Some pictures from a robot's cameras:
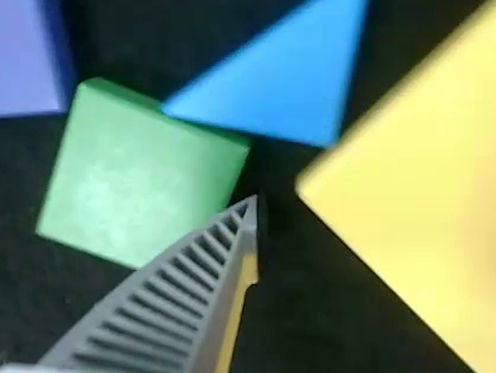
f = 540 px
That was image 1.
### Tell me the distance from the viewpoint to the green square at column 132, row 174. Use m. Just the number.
0.105

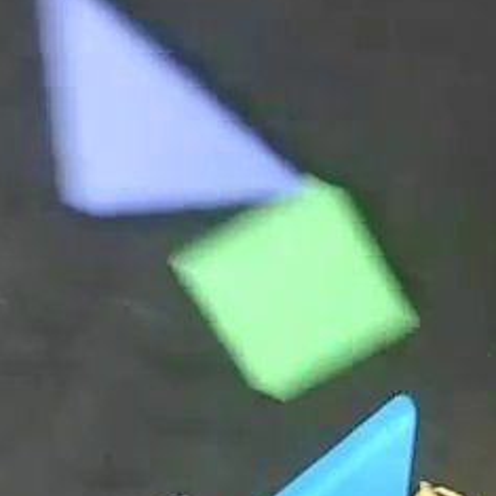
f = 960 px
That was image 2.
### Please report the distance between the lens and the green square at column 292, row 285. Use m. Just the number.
0.208

